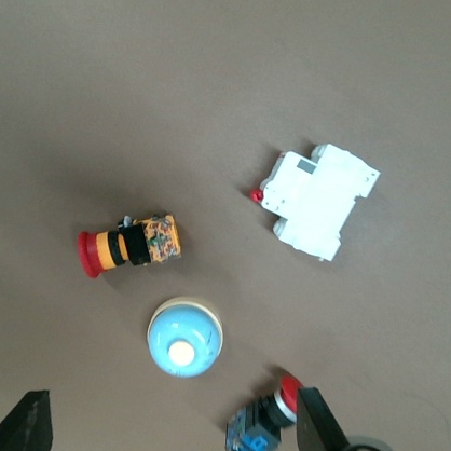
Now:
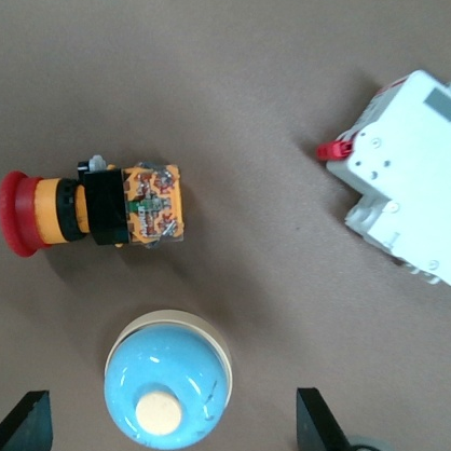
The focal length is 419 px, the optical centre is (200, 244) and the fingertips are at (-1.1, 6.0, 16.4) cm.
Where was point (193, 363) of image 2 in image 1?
[197, 324]
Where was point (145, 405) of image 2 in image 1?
[173, 350]
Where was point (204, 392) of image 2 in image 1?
[205, 339]
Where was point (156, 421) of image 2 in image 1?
[181, 358]
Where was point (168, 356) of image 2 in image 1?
[182, 323]
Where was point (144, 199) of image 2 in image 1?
[156, 237]
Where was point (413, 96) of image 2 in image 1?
[290, 164]
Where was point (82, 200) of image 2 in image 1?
[122, 242]
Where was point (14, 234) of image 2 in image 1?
[88, 267]
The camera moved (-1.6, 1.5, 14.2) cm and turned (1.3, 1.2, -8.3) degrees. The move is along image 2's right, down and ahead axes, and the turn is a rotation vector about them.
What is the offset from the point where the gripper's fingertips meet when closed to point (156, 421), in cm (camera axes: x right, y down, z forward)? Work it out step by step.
Match in image 1: (181, 358)
Lens distortion: small
Corrected for the turn = (181, 358) rotated by (-1.3, -1.2, 8.3) degrees = (155, 364)
Shift in y = 364 - 421 = -57 px
Pixels from centre = 364 - 244 = 120 px
Depth = (focal length · move down - pixels from centre · move ahead) / shift = (419 · 1.5 - 120 · 14.2) / (-57) = (628.5 - 1704) / (-57) = -1075.5 / (-57) = 18.9 cm
Right of the camera = (x - centre x) · depth / focal length = (156 - 200) · 18.9 / 419 = -2.0 cm
Down from the camera = (y - centre y) · depth / focal length = (421 - 244) · 18.9 / 419 = 8.0 cm
From the fingertips = (right, down, depth) - fingertips = (-2.0, 8.0, 18.9) - (-1.1, 6.0, 16.4) = (-0.9, 2.0, 2.5) cm
Between the fingers? no
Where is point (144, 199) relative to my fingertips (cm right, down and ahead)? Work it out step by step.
Match in image 1: (156, 237)
Lens distortion: small
Corrected for the turn = (156, 237) rotated by (-1.3, -1.2, 8.3) degrees = (148, 240)
Shift in y = 240 - 199 = 41 px
Pixels from centre = 240 - 244 = -4 px
Depth = (focal length · move down - pixels from centre · move ahead) / shift = (419 · 1.5 - (-4) · 14.2) / 41 = (628.5 - (-56.8)) / 41 = 685.3 / 41 = 16.7 cm
Right of the camera = (x - centre x) · depth / focal length = (144 - 200) · 16.7 / 419 = -2.2 cm
Down from the camera = (y - centre y) · depth / focal length = (199 - 244) · 16.7 / 419 = -1.8 cm
From the fingertips = (right, down, depth) - fingertips = (-2.2, -1.8, 16.7) - (-1.1, 6.0, 16.4) = (-1.1, -7.8, 0.3) cm
Between the fingers? no
